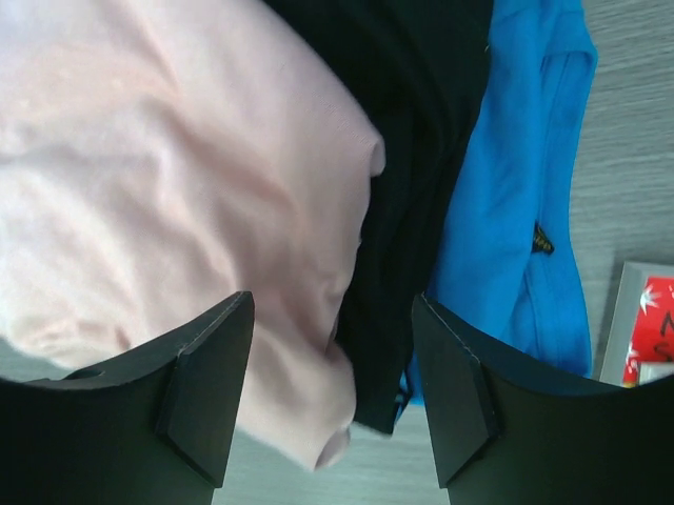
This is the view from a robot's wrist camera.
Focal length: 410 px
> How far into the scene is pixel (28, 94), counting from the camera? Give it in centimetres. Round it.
Pixel (28, 94) is at a depth of 18 cm.
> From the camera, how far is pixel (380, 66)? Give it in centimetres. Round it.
Pixel (380, 66) sits 15 cm from the camera.
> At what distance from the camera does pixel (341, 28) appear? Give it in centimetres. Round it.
Measured from the camera, pixel (341, 28) is 15 cm away.
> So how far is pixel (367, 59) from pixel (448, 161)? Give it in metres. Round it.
The actual distance between pixel (367, 59) and pixel (448, 161) is close to 0.05 m.
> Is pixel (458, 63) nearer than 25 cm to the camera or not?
Yep
